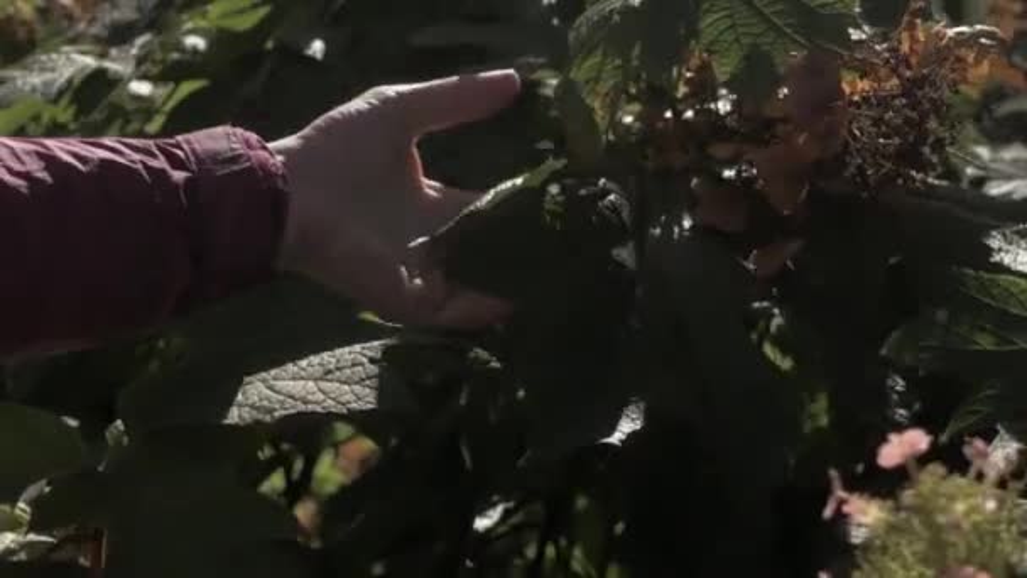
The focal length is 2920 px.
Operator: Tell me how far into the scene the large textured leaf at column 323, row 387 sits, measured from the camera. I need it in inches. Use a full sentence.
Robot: The camera is separated from the large textured leaf at column 323, row 387 by 56.7 inches.
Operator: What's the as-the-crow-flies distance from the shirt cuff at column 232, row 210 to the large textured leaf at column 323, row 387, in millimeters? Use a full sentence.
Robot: Taking depth into account, the shirt cuff at column 232, row 210 and the large textured leaf at column 323, row 387 are 125 millimeters apart.
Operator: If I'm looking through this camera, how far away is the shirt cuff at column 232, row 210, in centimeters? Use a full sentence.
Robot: Looking through the camera, the shirt cuff at column 232, row 210 is about 151.0 centimeters away.
